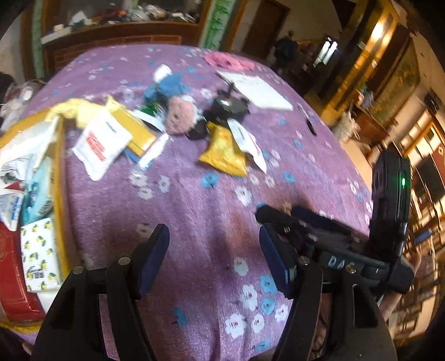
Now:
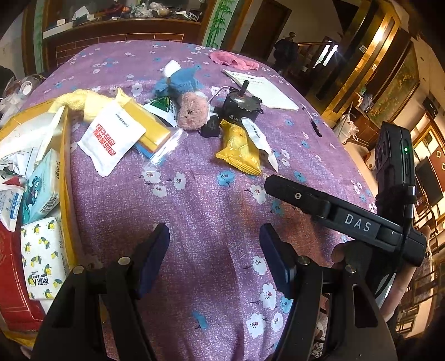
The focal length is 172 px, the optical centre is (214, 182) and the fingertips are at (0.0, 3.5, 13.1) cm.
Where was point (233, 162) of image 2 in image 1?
[217, 165]
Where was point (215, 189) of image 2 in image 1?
[199, 191]
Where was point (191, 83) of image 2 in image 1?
[178, 88]
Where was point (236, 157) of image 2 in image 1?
[220, 160]
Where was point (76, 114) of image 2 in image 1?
[71, 121]
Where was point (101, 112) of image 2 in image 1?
[92, 119]
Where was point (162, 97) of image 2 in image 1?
[151, 103]
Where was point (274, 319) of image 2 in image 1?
[254, 320]
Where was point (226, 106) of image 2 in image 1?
[214, 109]
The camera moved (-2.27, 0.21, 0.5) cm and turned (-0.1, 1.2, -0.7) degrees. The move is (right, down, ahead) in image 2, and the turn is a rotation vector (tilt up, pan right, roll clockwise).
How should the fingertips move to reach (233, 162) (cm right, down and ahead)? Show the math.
Match in image 1: (217, 165)
Lens distortion: small
Without the rotation = (217, 165) rotated by (0.1, -1.2, 0.7) degrees = (214, 165)
Disparity in x = 214 - 233 = -19 px
Pixels from centre = 214 - 214 = 0 px
Depth = (focal length * move right - pixels from centre * move ahead) / disparity = (172 * (-2.27) - 0 * 0.5) / (-19) = (-390.44 - 0) / (-19) = -390.44 / (-19) = 20.5 cm
Right of the camera = (x - centre x) * depth / focal length = (233 - 214) * 20.5 / 172 = 2.3 cm
Down from the camera = (y - centre y) * depth / focal length = (162 - 182) * 20.5 / 172 = -2.4 cm
From the fingertips = (right, down, depth) - fingertips = (2.3, -2.4, 20.5) - (0.0, 3.5, 13.1) = (2.3, -5.9, 7.4) cm
Between the fingers? no
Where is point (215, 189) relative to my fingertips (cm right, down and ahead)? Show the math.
Match in image 1: (199, 191)
Lens distortion: small
Without the rotation = (199, 191) rotated by (0.1, -1.2, 0.7) degrees = (195, 191)
Disparity in x = 195 - 215 = -20 px
Pixels from centre = 195 - 214 = -19 px
Depth = (focal length * move right - pixels from centre * move ahead) / disparity = (172 * (-2.27) - (-19) * 0.5) / (-20) = (-390.44 - (-9.5)) / (-20) = -380.94 / (-20) = 19.0 cm
Right of the camera = (x - centre x) * depth / focal length = (215 - 214) * 19.0 / 172 = 0.1 cm
Down from the camera = (y - centre y) * depth / focal length = (189 - 182) * 19.0 / 172 = 0.8 cm
From the fingertips = (right, down, depth) - fingertips = (0.1, 0.8, 19.0) - (0.0, 3.5, 13.1) = (0.1, -2.7, 5.9) cm
Between the fingers? no
